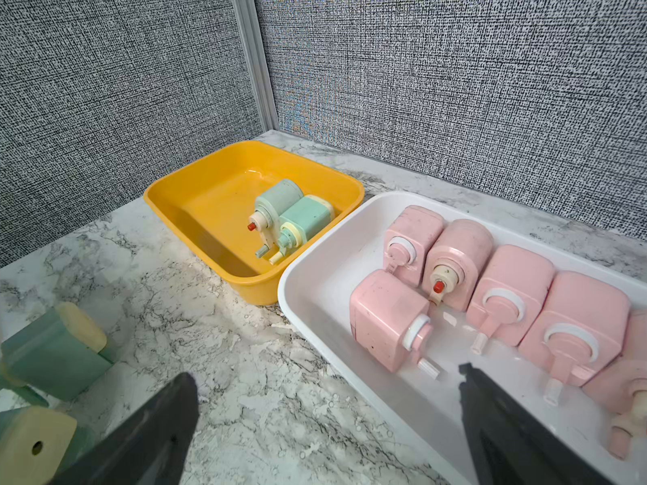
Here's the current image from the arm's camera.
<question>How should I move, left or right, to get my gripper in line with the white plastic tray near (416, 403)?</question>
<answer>right</answer>
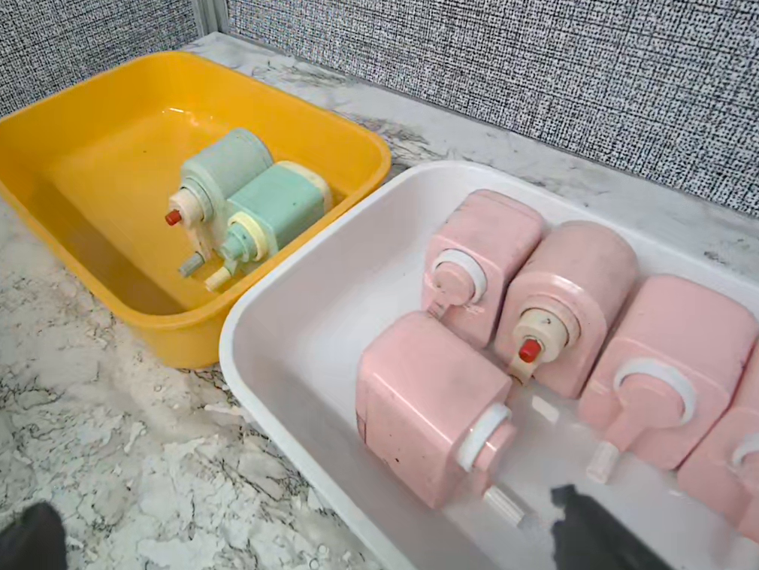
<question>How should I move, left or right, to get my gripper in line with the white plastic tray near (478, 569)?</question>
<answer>right</answer>
